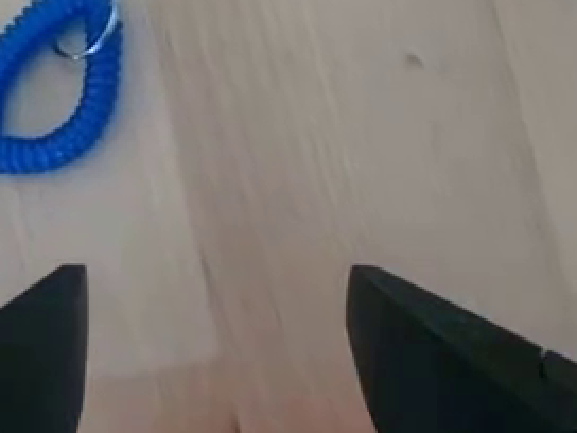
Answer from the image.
### 0.2m — is the point at column 372, row 342 closer than that to the camera? Format: JSON
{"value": true}

### 0.05m — is the point at column 488, row 330 closer than that to the camera? Format: JSON
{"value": false}

### 0.09m — is the point at column 291, row 60 closer than that to the camera? Format: JSON
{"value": false}

### 0.09m — is the point at column 5, row 134 closer than that to the camera? Format: JSON
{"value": false}

### 0.08m — is the point at column 179, row 170 closer than that to the camera? Format: JSON
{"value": false}

### 0.1m — is the point at column 85, row 94 closer than that to the camera? Format: JSON
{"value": false}

